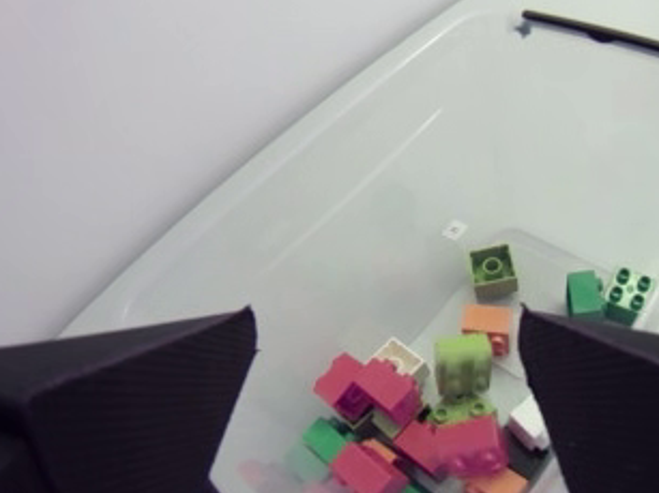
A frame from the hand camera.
[request] Would you say the spot at 280,48 or the container @ 578,148 is farther from the camera?
[reply] Comparing the spot at 280,48 with the container @ 578,148, the object at greater depth is the spot at 280,48.
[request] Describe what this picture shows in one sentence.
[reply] A gripper with two dark fingers reaches over a translucent plastic bin holding a loose pile of colourful toy building bricks.
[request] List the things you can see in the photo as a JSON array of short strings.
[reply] ["translucent plastic bin", "pink-red toy bricks", "green toy bricks", "orange toy bricks", "white toy bricks", "dark gripper fingers", "thin black bar"]
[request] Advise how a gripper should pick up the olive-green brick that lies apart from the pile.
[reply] Close the fingers gently on two opposite flat sides of the brick, then lift it straight up clear of the bin walls.
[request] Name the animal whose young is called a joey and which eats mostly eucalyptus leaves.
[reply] The koala
